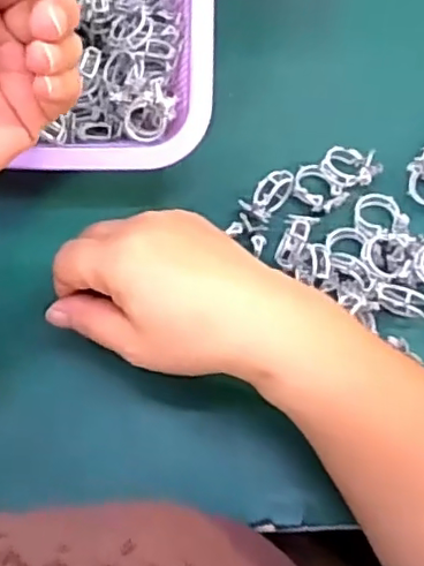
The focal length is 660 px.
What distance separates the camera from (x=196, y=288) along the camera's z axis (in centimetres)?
29.5

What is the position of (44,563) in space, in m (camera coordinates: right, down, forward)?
(-0.065, 0.102, 0.266)

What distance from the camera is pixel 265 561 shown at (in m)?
0.327

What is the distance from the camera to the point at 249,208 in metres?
0.386

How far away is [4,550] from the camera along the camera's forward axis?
268 mm

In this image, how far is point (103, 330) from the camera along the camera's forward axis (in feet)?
1.051

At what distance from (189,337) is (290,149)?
0.180 meters

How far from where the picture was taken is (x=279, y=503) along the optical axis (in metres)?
0.358

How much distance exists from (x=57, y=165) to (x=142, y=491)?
0.173 meters

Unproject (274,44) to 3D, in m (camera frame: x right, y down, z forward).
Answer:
(0.043, -0.166, 0.445)

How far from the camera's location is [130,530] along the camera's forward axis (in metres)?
0.299

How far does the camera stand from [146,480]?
359 millimetres

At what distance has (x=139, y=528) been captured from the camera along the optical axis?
30.2cm

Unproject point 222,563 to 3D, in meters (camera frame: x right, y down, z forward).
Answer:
(0.002, 0.111, 0.302)
